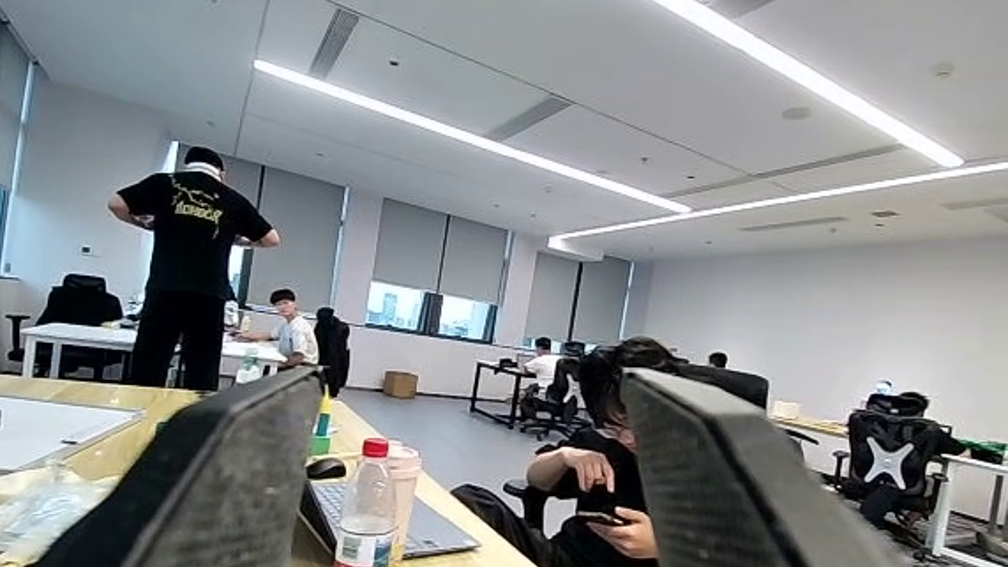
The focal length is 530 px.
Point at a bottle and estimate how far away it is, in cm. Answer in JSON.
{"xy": [362, 559], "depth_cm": 53.8}
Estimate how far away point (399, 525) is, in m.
0.628
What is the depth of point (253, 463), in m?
0.072
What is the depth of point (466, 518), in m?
0.847
